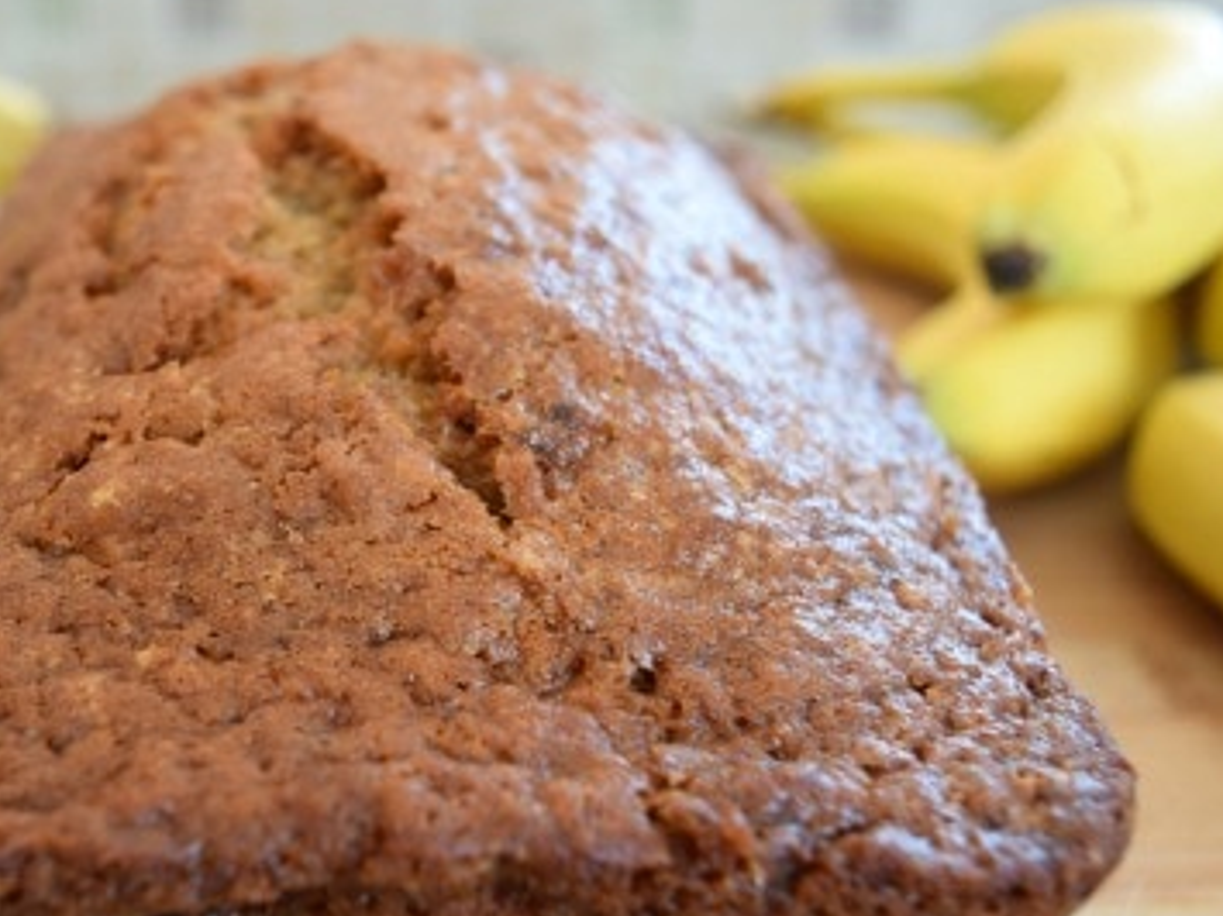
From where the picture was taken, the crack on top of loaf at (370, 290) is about 0.263 m away.
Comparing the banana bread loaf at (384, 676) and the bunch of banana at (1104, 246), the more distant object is the bunch of banana.
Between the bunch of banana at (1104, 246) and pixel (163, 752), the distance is 0.174 m.
